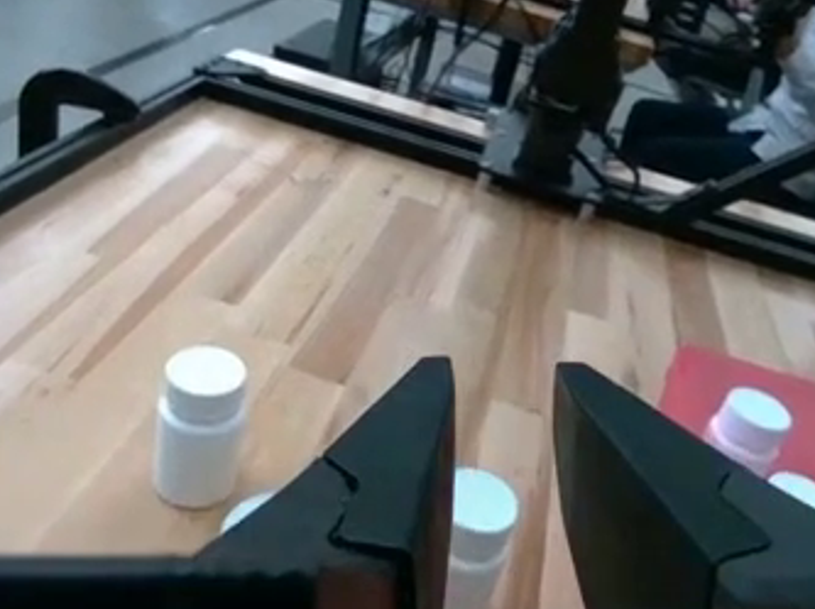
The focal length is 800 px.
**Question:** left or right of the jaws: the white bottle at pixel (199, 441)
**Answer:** Left

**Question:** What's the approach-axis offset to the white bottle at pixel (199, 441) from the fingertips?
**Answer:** About 21.1 cm

